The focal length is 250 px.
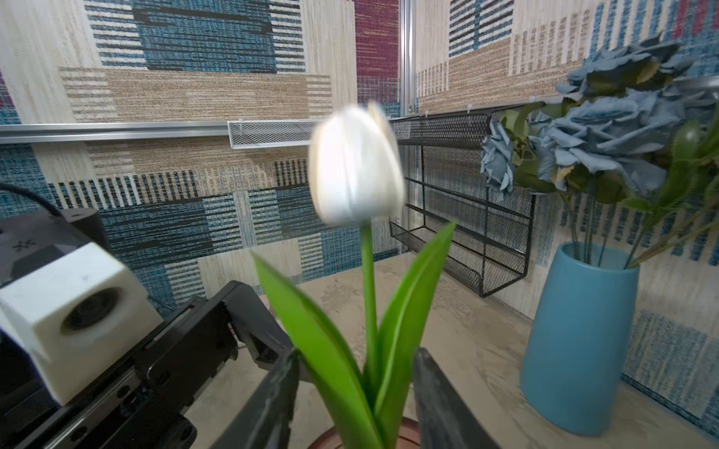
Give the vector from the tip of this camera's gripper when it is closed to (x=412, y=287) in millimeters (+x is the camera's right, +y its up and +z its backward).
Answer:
(24, 26, -7)

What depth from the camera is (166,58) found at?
0.517 m

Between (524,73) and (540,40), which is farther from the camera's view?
(524,73)

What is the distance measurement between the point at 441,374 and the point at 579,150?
0.260 metres

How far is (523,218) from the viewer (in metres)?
0.479

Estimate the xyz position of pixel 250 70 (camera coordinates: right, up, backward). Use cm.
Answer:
(-24.2, 32.5, -58.3)

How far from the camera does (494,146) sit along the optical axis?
0.324 meters

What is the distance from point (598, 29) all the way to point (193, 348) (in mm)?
592

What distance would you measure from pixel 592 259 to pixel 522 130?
17.4 cm

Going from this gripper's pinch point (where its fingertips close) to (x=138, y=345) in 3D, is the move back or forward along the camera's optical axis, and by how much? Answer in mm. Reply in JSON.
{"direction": "forward", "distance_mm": 45}

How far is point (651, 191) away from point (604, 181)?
1.35 inches

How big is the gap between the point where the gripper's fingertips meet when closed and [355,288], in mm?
571

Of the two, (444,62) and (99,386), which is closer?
(99,386)

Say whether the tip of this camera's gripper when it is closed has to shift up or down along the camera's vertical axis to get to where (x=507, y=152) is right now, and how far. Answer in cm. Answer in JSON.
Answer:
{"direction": "up", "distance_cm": 13.1}

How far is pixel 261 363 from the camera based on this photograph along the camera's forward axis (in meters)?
0.191

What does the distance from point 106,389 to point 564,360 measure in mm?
422

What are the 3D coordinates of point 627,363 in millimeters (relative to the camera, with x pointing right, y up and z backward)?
(429, -210, -399)

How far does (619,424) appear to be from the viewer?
0.330m

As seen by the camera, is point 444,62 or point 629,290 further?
point 444,62

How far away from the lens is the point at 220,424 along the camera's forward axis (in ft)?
1.181

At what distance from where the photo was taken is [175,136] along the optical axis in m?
0.532

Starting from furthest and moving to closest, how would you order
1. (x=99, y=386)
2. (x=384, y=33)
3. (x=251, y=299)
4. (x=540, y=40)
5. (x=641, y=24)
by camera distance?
1. (x=384, y=33)
2. (x=540, y=40)
3. (x=641, y=24)
4. (x=251, y=299)
5. (x=99, y=386)

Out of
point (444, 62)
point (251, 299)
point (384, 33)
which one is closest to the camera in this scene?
point (251, 299)

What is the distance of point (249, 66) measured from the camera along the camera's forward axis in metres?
0.580

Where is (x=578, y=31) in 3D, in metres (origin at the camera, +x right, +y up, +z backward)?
(0.335, 0.267, -0.380)

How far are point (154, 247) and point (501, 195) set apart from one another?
0.718 metres

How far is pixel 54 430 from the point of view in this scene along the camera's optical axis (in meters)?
0.121
